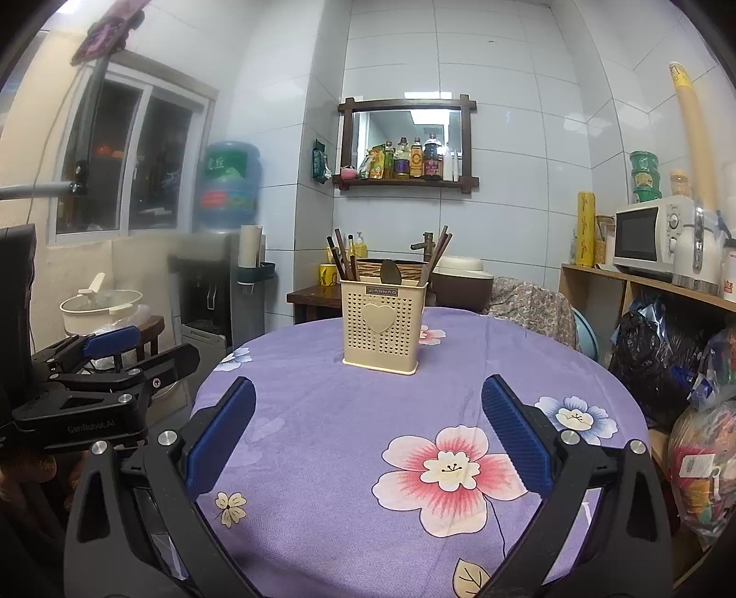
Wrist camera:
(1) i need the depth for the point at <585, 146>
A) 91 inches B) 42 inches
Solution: B
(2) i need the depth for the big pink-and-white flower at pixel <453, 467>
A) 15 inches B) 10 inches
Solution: B
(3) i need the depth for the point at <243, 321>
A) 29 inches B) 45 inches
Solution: B
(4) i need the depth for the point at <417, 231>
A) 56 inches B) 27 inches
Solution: A
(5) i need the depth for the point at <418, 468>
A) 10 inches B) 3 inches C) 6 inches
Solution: A
